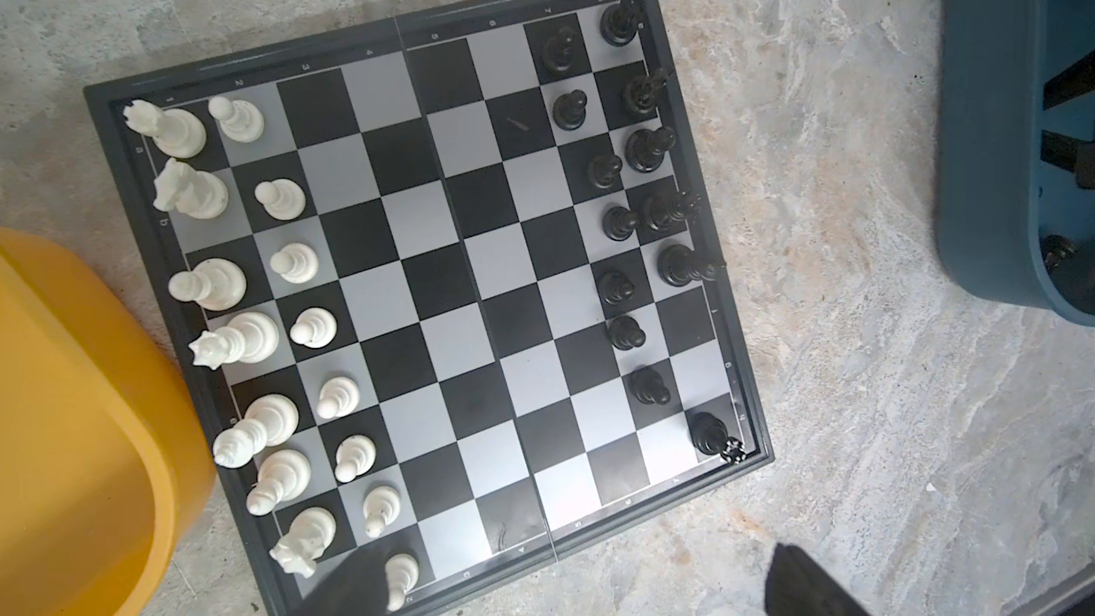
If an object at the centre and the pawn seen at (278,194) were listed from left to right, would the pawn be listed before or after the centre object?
Before
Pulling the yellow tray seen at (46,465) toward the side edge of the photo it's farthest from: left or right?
Right
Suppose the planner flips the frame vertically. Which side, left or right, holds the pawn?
Left
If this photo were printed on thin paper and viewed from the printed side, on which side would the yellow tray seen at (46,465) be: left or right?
Left
